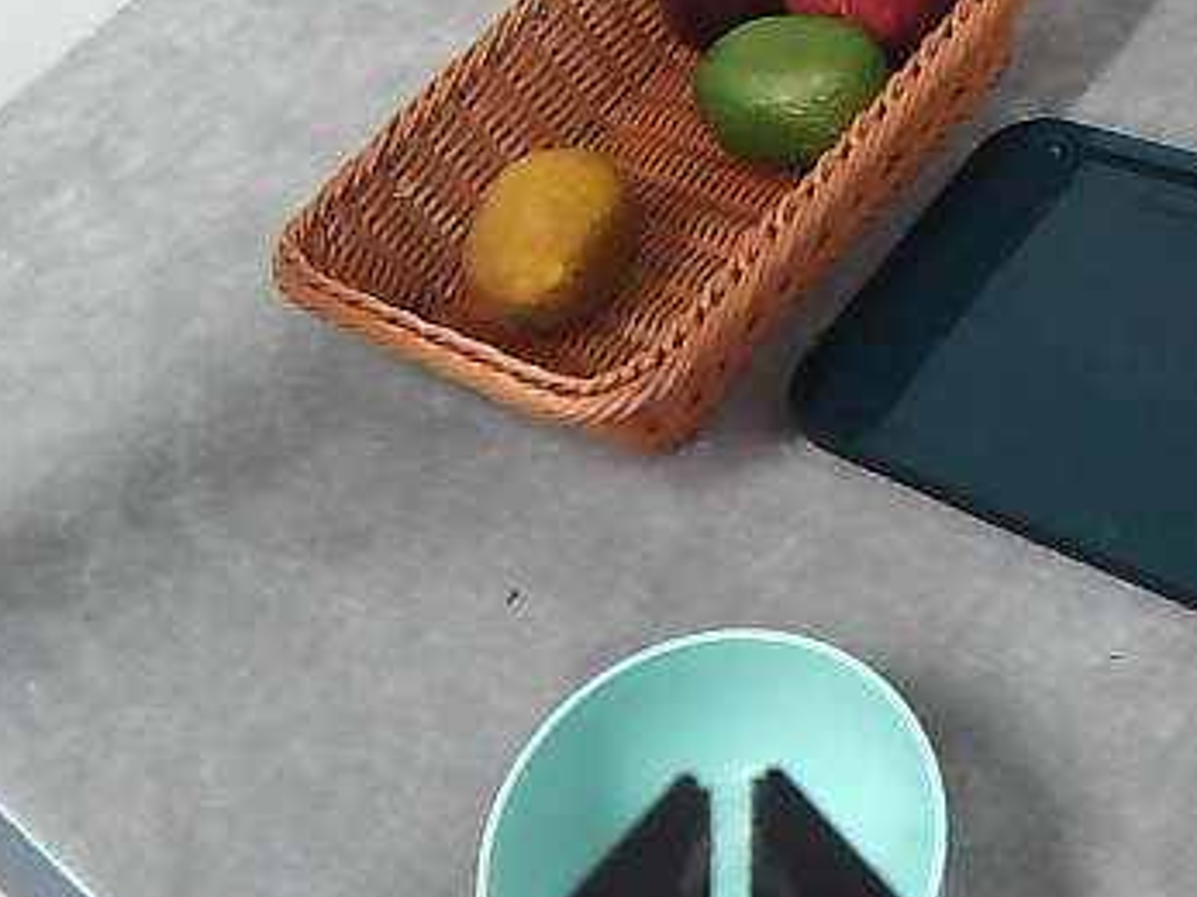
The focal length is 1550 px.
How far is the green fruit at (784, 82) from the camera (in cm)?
55.5
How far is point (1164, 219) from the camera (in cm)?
53.2
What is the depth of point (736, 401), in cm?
54.2
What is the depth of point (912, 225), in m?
0.571
